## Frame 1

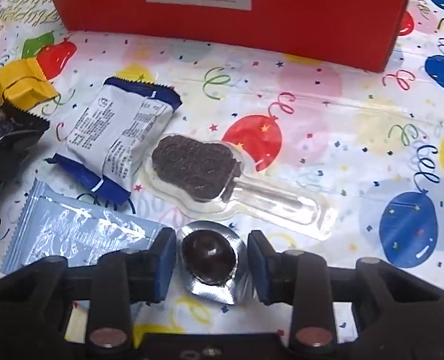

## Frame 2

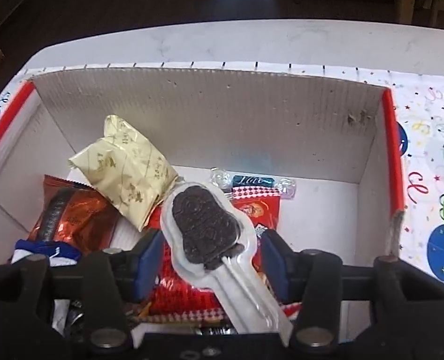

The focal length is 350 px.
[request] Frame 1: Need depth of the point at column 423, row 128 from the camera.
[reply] About 0.205 meters
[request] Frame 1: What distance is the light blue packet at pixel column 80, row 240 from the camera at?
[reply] About 0.166 meters
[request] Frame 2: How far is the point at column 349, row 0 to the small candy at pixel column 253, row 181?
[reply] About 1.846 meters
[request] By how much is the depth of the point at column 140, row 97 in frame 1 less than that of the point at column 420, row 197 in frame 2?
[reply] 0.048 meters
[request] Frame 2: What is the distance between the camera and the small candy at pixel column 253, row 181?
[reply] About 0.283 meters
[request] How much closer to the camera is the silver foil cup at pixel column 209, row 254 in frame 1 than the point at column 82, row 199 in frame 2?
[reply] 0.109 meters
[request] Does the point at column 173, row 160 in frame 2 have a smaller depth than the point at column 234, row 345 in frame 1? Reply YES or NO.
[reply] NO
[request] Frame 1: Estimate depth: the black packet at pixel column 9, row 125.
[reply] About 0.197 meters
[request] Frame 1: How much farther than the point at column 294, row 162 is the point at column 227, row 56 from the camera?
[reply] About 0.044 meters
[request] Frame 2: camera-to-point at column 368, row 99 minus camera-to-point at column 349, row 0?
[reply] About -1.474 meters
